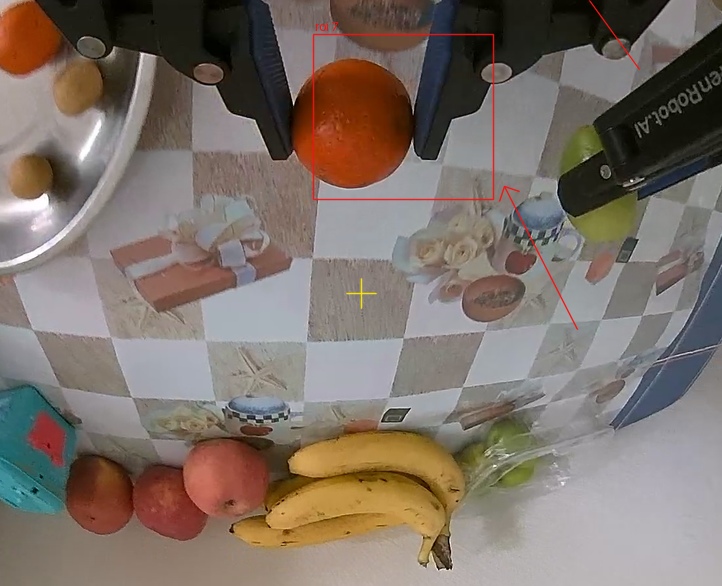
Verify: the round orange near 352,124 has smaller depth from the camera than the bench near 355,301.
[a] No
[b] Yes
b
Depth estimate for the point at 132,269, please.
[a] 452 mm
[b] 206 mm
b
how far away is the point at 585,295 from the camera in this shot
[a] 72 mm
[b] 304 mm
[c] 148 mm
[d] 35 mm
b
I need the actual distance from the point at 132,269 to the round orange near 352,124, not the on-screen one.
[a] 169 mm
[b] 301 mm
a
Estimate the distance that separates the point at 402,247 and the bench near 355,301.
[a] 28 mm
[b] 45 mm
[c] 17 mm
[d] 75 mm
b
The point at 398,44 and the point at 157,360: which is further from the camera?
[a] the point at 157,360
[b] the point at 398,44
a
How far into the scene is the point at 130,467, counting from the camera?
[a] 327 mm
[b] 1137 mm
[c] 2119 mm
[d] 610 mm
a
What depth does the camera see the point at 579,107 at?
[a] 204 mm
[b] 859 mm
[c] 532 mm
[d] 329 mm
a
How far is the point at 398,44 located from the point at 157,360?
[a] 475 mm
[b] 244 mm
b
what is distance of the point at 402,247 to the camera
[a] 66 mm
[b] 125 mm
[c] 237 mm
c
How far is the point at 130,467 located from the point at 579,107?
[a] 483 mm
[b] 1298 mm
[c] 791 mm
a
